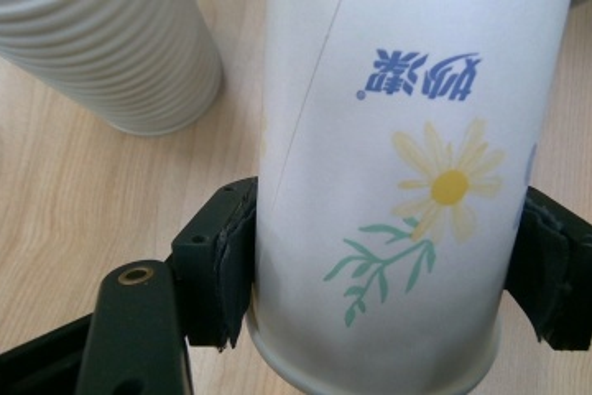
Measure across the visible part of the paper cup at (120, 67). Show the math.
Actual size ≈ 8.3 cm
Edges: (18, 67), (221, 67)
Size in the image = 221 - 18 = 203 px
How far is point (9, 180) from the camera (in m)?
0.180
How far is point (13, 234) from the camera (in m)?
0.175
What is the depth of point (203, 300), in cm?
6.8
